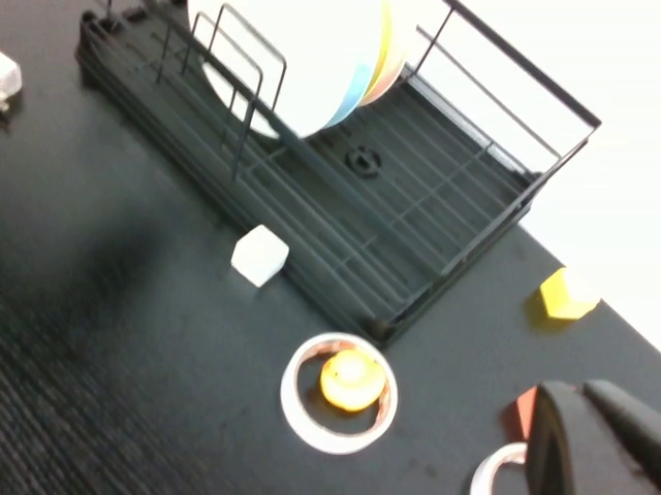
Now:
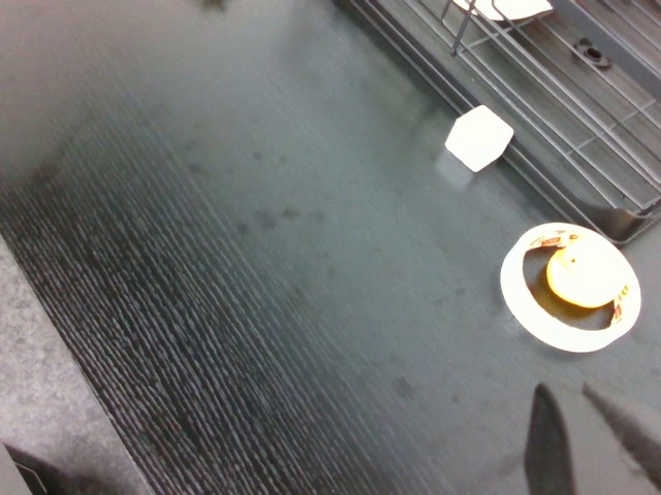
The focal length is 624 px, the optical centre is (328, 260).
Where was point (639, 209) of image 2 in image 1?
[393, 316]
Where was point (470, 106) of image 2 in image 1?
[253, 223]
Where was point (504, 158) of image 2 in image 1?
[285, 270]
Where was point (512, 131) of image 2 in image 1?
[288, 248]
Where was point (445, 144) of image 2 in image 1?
[231, 262]
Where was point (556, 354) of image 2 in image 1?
[330, 458]
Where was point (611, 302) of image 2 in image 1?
[377, 400]
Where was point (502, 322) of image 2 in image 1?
[283, 433]
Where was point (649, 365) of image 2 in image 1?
[408, 454]
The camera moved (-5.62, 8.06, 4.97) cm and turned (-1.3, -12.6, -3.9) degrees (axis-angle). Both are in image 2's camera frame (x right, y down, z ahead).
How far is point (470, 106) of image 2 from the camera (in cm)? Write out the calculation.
Same point in image 1: (253, 223)
Lens distortion: small
Corrected for the turn = (253, 223) rotated by (1.3, 12.6, 3.9) degrees = (394, 208)
Disparity in y = 208 - 106 = 102 px
Pixels from centre = 208 - 260 = -52 px
Depth = (focal length · move down - pixels from centre · move ahead) / disparity = (624 · 8.06 - (-52) · 4.97) / 102 = (5029.44 - (-258.44)) / 102 = 5287.88 / 102 = 51.8 cm
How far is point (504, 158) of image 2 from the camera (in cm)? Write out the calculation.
Same point in image 1: (285, 270)
Lens distortion: small
Corrected for the turn = (285, 270) rotated by (1.3, 12.6, 3.9) degrees = (423, 258)
Disparity in y = 258 - 158 = 100 px
Pixels from centre = 258 - 260 = -2 px
Depth = (focal length · move down - pixels from centre · move ahead) / disparity = (624 · 8.06 - (-2) · 4.97) / 100 = (5029.44 - (-9.94)) / 100 = 5039.38 / 100 = 50.4 cm
